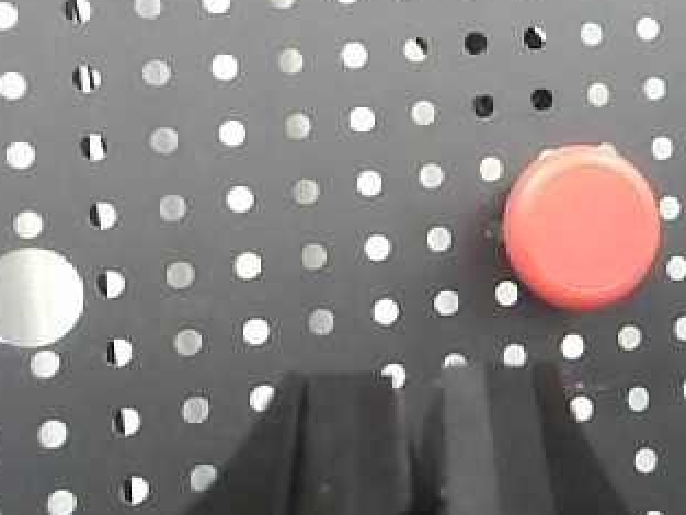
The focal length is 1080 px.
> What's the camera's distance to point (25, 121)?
24.9 centimeters
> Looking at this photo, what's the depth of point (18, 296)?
25.1 centimeters
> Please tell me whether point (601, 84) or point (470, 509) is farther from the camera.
Point (601, 84)
